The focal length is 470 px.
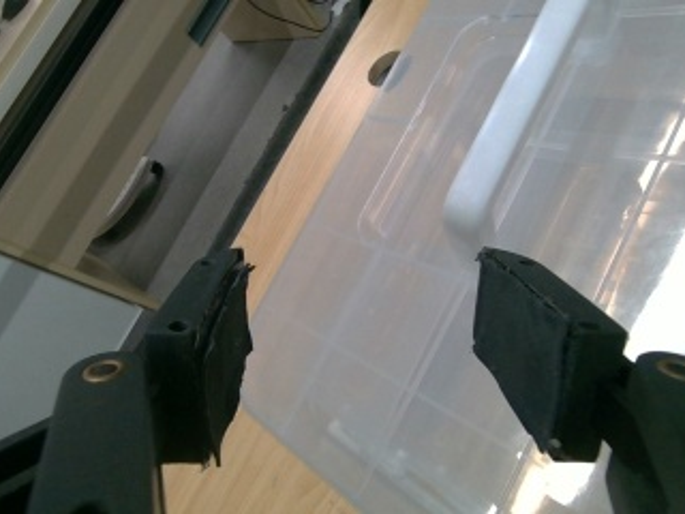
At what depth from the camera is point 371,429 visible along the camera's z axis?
33.5cm

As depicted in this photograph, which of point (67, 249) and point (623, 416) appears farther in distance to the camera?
point (67, 249)

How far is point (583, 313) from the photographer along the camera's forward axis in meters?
0.078

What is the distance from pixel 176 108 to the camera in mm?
2047

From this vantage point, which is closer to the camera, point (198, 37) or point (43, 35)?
point (43, 35)

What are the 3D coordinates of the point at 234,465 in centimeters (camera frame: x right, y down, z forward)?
(-9.8, 18.8, 41.3)

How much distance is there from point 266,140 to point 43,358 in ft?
3.193

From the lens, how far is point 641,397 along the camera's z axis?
67 mm

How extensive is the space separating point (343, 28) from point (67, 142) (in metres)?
0.978

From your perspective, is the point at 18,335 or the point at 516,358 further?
the point at 18,335

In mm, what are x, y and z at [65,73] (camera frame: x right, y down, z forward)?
(-553, -365, 888)

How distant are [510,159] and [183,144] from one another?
1.945 metres

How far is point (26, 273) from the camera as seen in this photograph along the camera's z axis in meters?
1.193

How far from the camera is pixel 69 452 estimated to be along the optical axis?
52 mm

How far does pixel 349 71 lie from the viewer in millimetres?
559

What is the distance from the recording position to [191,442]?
0.077 metres

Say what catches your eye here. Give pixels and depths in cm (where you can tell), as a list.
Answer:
- lid (546, 215)
- handle (504, 138): 14.2 cm

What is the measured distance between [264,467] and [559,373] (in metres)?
0.373
